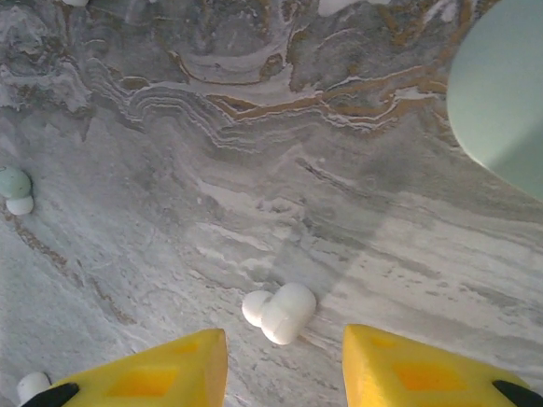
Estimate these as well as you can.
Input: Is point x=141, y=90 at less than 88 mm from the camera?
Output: nope
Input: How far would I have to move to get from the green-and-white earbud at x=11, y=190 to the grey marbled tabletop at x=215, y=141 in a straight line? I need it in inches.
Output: ~5.0 in
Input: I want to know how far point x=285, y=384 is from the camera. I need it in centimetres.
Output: ~13.4 cm
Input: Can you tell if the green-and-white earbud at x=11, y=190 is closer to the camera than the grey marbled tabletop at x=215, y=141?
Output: nope
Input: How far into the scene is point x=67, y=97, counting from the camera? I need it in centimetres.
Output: ~17.5 cm
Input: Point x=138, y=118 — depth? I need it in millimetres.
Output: ~154 mm
